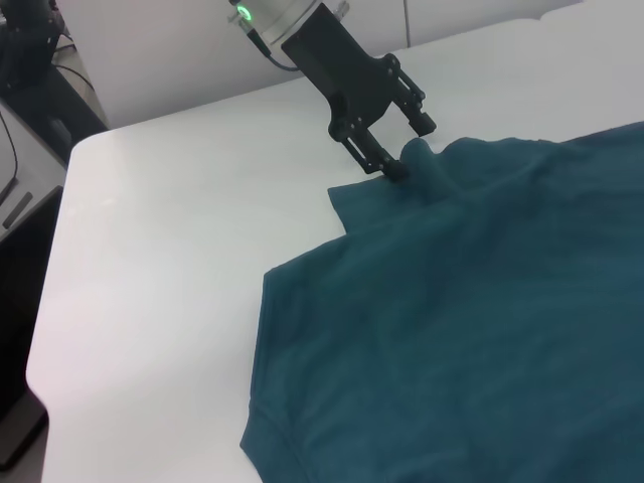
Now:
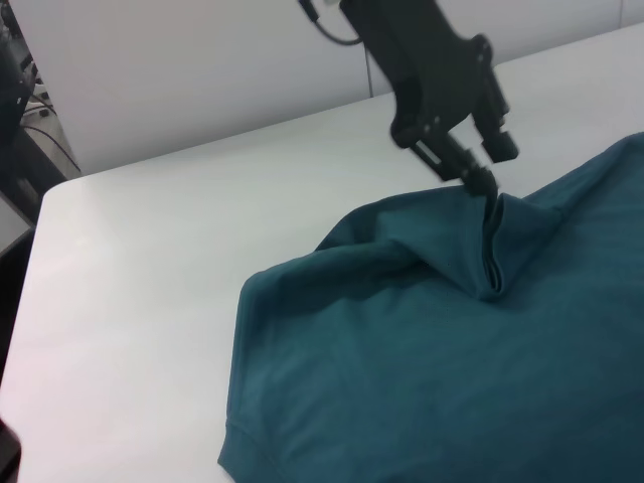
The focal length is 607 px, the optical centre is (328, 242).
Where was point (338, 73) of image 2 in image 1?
[373, 23]
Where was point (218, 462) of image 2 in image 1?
[240, 445]
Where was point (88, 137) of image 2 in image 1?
[115, 89]
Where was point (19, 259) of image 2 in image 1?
[49, 216]
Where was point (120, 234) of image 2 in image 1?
[147, 196]
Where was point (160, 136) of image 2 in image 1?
[188, 88]
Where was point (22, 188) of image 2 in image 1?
[55, 129]
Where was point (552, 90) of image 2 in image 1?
[603, 45]
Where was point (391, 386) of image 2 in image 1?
[416, 375]
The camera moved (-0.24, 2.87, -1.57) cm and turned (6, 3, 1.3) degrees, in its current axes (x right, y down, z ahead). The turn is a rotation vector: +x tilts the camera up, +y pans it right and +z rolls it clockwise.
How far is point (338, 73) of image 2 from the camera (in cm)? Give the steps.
Same point in image 1: (373, 23)
Lens distortion: small
Without the rotation = (373, 23) rotated by (-6, -3, -1.3) degrees = (336, 92)
Disparity in y = 92 - 73 = 19 px
Pixels from centre = 92 - 242 = -150 px
Depth = (focal length * move down - pixels from centre * move ahead) / disparity = (607 * 2.87 - (-150) * (-1.57)) / 19 = (1742.09 - 235.5) / 19 = 1506.59 / 19 = 79.3 cm
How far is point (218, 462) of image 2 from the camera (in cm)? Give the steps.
Same point in image 1: (240, 445)
Lens distortion: small
Without the rotation = (240, 445) rotated by (-6, -3, -1.3) degrees = (208, 523)
Disparity in y = 523 - 462 = 61 px
Pixels from centre = 523 - 242 = 281 px
Depth = (focal length * move down - pixels from centre * move ahead) / disparity = (607 * 2.87 - 281 * (-1.57)) / 61 = (1742.09 - (-441.17)) / 61 = 2183.26 / 61 = 35.8 cm
